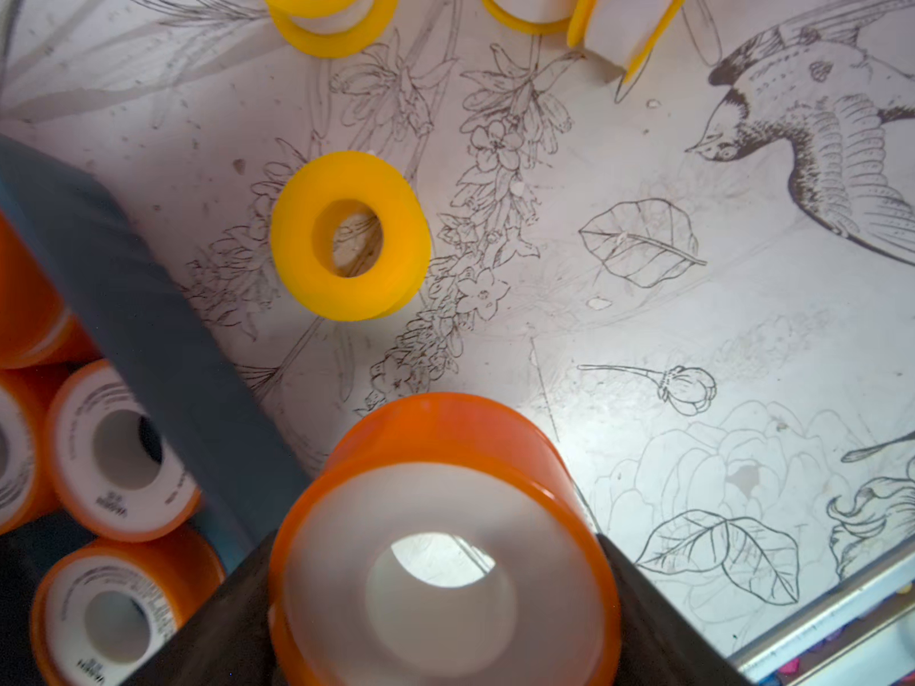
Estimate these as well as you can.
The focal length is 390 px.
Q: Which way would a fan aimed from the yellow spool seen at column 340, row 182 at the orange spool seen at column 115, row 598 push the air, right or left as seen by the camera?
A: Left
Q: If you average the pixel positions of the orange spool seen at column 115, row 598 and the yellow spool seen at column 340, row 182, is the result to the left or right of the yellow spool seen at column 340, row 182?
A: Left
